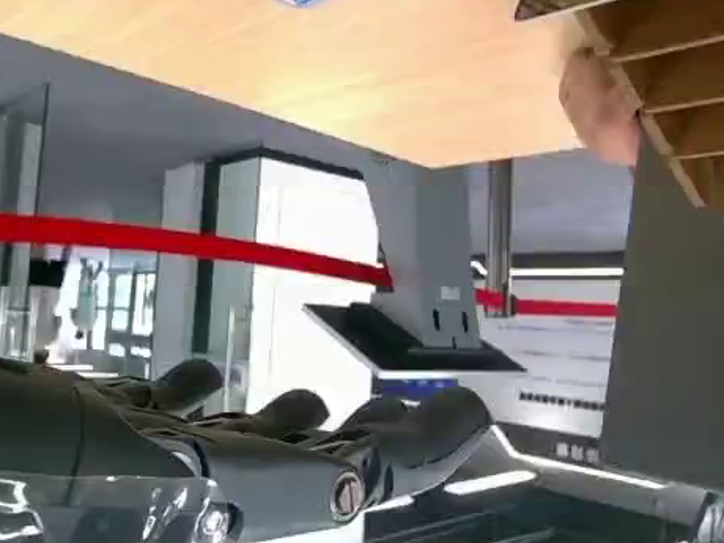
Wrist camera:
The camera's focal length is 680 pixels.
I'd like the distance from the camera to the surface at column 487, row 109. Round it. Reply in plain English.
The range from the camera to the surface at column 487, row 109 is 23 inches.
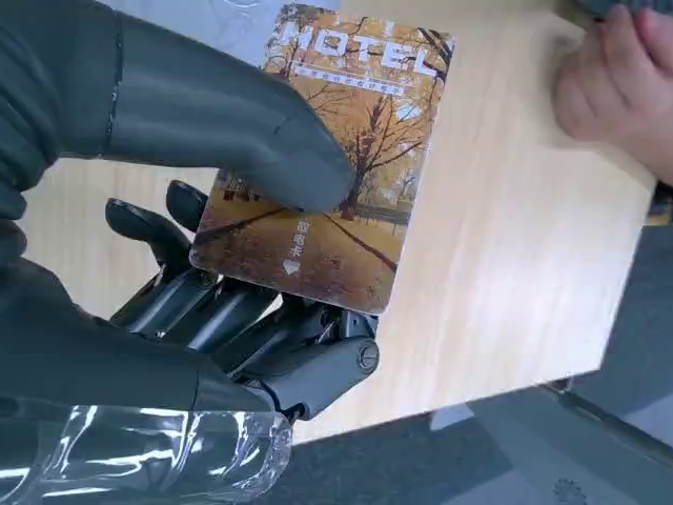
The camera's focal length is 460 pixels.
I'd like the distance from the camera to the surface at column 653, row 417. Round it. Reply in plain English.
The range from the camera to the surface at column 653, row 417 is 107 inches.
